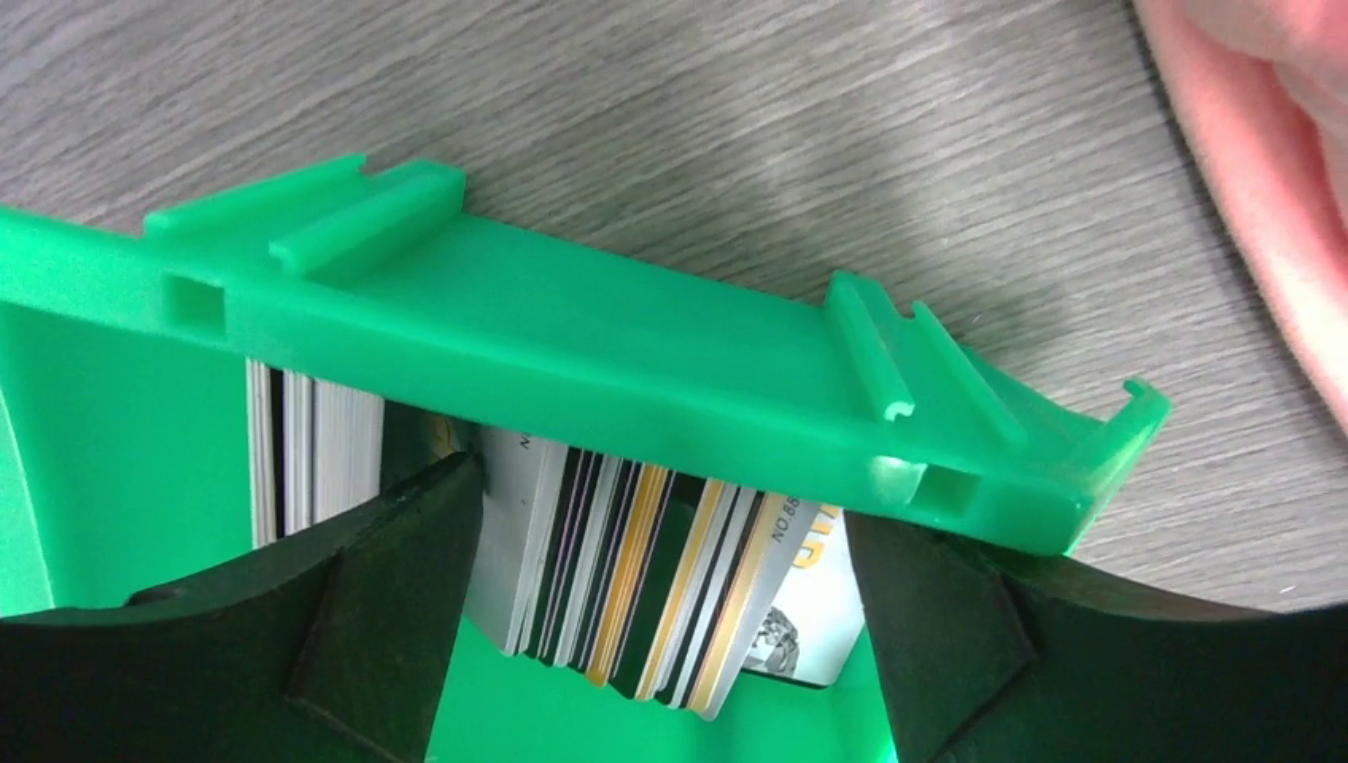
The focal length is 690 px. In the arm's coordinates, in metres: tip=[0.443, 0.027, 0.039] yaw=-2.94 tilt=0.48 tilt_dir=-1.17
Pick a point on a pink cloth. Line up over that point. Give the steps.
Pink cloth: pixel (1285, 174)
Going straight down, the gripper lands at: (662, 468)
Offset right in the picture ≈ 0.111 m
Offset up in the picture ≈ 0.062 m
Picture right, in the arm's axes = (cos(yaw), sin(yaw)) = (cos(-2.94), sin(-2.94)) = (-0.980, -0.200)
Picture up, in the arm's axes = (-sin(yaw), cos(yaw)) = (0.200, -0.980)
Move = offset right * picture right + offset up * picture up = 0.111 * (-0.980, -0.200) + 0.062 * (0.200, -0.980) = (-0.096, -0.083) m
Target = tip + move = (0.443, 0.027) + (-0.096, -0.083) = (0.347, -0.056) m
Length of the move = sqrt((-0.096)^2 + (-0.083)^2) = 0.127 m
Lined up already (within 0.02 m)? 0.127 >= 0.02, so no
